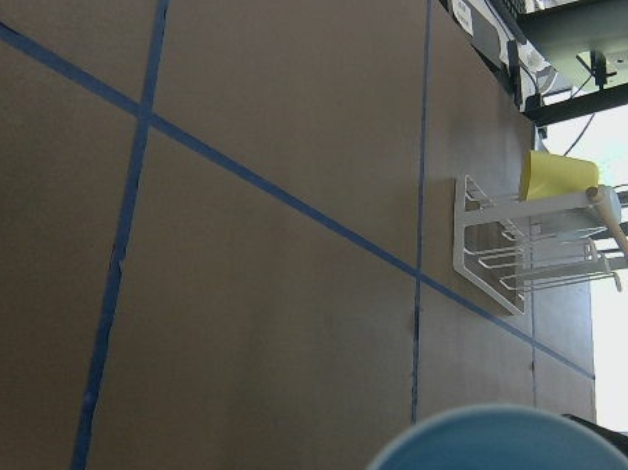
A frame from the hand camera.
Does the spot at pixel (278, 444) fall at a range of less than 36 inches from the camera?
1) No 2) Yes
2
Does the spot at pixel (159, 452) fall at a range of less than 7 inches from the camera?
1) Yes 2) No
2
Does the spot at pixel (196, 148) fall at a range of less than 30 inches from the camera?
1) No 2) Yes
2
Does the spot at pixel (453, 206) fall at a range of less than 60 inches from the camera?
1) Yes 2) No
1
